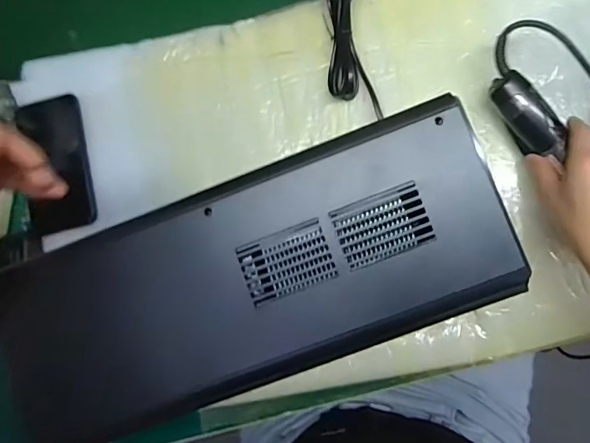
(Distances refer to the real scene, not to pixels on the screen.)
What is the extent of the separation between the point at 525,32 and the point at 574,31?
57 mm

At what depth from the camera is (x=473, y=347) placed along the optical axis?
459mm

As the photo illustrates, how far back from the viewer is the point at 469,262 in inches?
10.91

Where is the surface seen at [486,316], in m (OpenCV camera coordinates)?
(0.196, 0.095, 0.453)

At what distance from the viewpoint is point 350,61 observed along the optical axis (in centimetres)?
47.4

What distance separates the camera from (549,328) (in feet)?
1.469

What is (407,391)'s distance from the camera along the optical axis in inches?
21.93

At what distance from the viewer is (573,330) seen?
17.39 inches

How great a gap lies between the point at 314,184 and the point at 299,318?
86 millimetres

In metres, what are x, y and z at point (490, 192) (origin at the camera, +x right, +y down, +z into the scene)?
(0.123, -0.018, 0.271)

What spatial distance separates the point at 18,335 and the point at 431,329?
0.358 m

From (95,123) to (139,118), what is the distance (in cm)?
5.3

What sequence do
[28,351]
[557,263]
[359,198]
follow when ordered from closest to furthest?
[359,198] → [28,351] → [557,263]

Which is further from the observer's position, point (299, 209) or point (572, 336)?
point (572, 336)

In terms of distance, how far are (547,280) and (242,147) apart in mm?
350

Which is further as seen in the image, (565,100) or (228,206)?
(565,100)

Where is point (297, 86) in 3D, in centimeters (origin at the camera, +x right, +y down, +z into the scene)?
(0.6, -15.1, 50.2)

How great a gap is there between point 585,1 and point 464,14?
127 millimetres

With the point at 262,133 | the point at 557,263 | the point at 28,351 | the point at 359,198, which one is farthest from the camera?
the point at 262,133

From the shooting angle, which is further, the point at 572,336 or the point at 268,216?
the point at 572,336

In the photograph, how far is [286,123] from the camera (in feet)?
1.657

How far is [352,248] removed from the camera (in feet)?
0.956

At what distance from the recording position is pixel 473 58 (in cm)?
45.8
